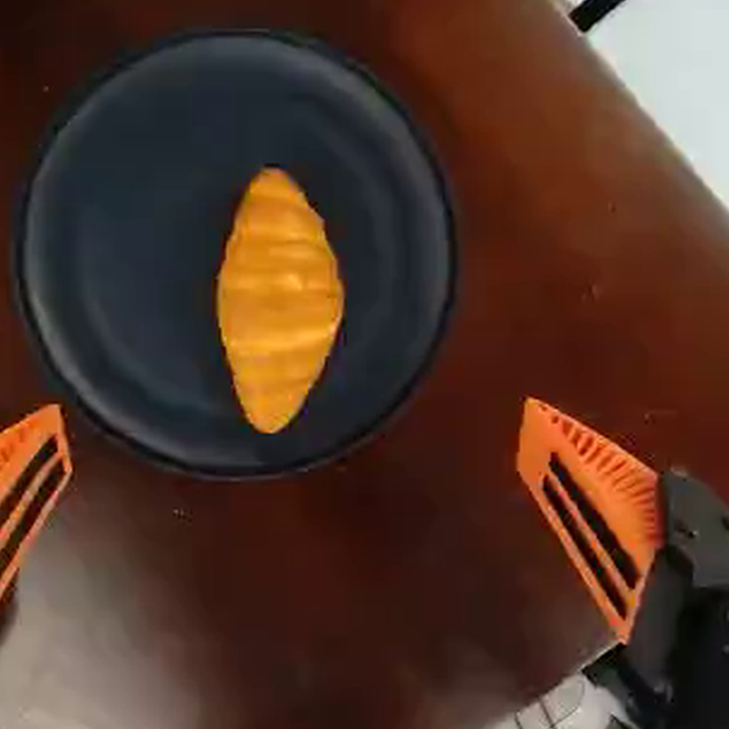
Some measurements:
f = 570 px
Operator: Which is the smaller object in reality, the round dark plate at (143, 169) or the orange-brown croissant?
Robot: The orange-brown croissant.
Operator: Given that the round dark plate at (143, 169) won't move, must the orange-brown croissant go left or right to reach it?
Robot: Left.
